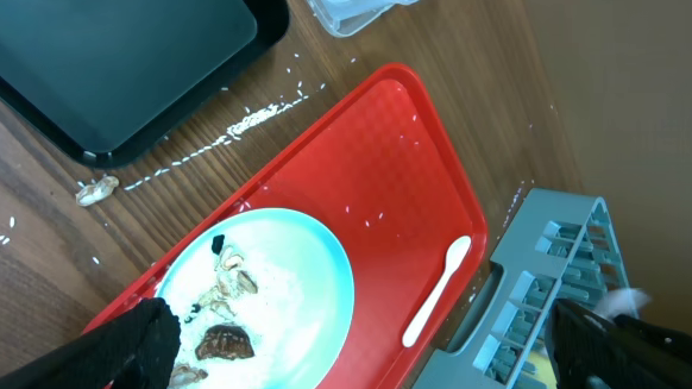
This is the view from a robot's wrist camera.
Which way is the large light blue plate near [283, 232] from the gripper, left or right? Left.
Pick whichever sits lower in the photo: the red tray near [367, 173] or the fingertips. The fingertips.
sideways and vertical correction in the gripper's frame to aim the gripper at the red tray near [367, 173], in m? Right 0.007 m and down 0.099 m.
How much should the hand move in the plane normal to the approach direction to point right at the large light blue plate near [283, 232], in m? Left 0.069 m and down 0.118 m.
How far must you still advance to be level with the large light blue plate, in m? About 0.216 m.
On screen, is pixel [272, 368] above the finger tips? No.
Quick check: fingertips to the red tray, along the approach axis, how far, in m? About 0.300 m.
